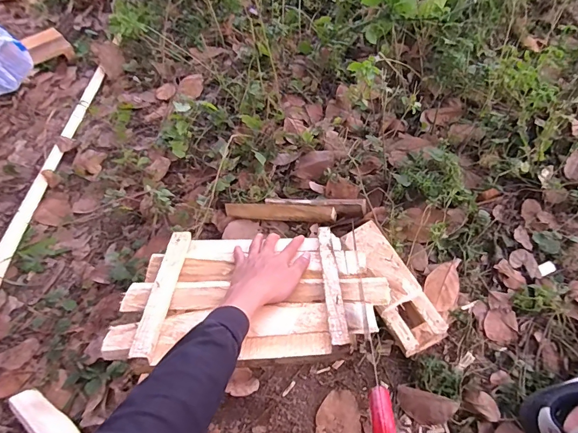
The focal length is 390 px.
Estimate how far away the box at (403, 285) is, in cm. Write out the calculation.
Opposite edges: (355, 228), (431, 346)
Real span: about 28.2 cm
Span in the image = sqrt((431 - 355)^2 + (346 - 228)^2) = 140 px
Distance from the camera = focal length * real span / span in the image = 390 * 28.2 / 140 = 78.6 cm
